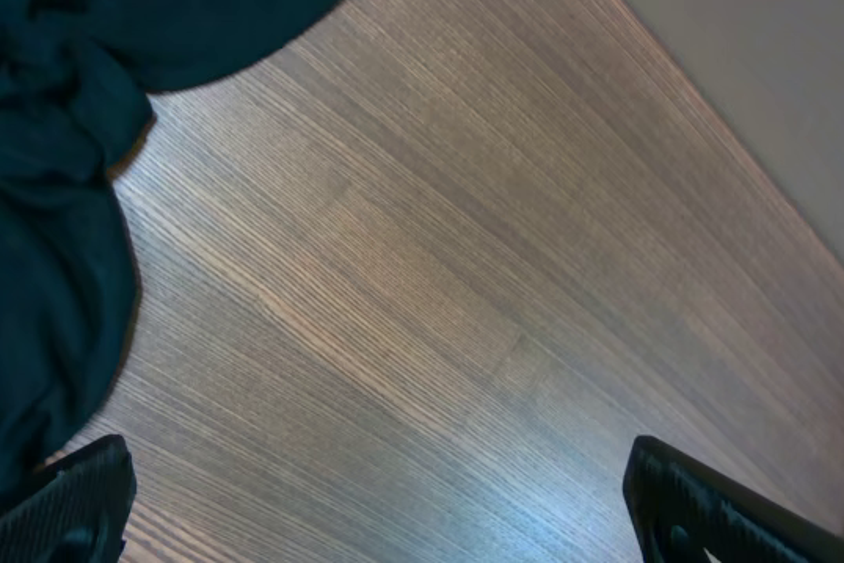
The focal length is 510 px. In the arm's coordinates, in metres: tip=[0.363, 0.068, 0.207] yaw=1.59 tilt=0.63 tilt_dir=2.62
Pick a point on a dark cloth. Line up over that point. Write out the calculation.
Dark cloth: at (18, 76)
Where the gripper would land: (250, 362)
Gap right in the image ≈ -0.117 m
Gap up in the image ≈ 0.142 m
Image right, in the arm's axes = (cos(yaw), sin(yaw)) = (cos(1.59), sin(1.59)) = (-0.019, 1.000)
Image up, in the arm's axes = (-sin(yaw), cos(yaw)) = (-1.000, -0.019)
Move = gap right * image right + gap up * image up = -0.117 * (-0.019, 1.000) + 0.142 * (-1.000, -0.019) = (-0.140, -0.120) m
New position = tip + move = (0.363, 0.068) + (-0.140, -0.120) = (0.223, -0.052) m
Distance to move = sqrt((-0.140)^2 + (-0.120)^2) = 0.184 m
Already lined up (within 0.02 m)? 0.184 >= 0.02, so no
